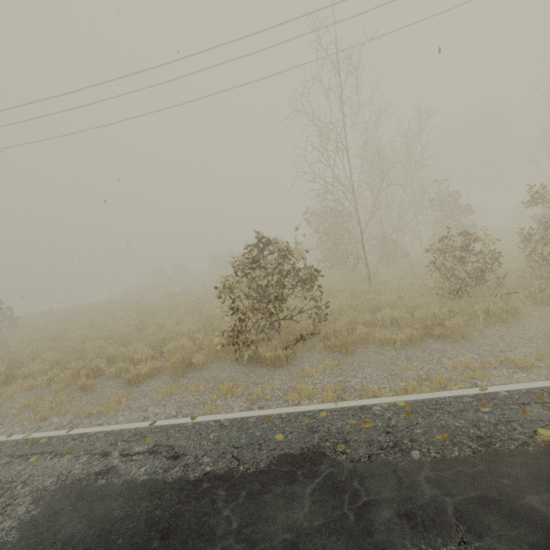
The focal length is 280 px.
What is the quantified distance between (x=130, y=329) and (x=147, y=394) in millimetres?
6508

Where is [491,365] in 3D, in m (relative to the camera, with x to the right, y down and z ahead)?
(4.00, 1.68, 5.09)

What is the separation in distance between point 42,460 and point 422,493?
558cm

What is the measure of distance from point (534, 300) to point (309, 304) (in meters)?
7.04

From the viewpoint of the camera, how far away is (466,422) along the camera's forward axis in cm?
361

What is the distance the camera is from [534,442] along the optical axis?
3.11 m

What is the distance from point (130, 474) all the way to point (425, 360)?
5534 mm

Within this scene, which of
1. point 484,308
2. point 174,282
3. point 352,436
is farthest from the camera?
point 174,282

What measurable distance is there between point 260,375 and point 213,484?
3.08 meters

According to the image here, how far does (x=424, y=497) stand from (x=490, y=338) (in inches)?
189

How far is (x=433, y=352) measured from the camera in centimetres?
594

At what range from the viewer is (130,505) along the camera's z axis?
10.7 ft

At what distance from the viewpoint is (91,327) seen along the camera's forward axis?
14.9m

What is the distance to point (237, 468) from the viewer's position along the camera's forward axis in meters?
3.52

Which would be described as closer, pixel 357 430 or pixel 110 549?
pixel 110 549

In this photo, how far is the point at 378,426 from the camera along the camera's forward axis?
383 centimetres

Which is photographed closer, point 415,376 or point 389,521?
point 389,521

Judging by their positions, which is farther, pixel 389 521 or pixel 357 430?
pixel 357 430

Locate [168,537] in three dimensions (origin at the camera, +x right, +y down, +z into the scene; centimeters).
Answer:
(-108, 265, 278)

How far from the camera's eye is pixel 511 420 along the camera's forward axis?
349 centimetres

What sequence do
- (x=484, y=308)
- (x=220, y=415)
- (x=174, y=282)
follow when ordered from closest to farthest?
(x=220, y=415), (x=484, y=308), (x=174, y=282)

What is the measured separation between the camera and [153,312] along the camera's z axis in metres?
15.0

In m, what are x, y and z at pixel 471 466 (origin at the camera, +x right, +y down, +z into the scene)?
(2.11, 2.06, 2.96)
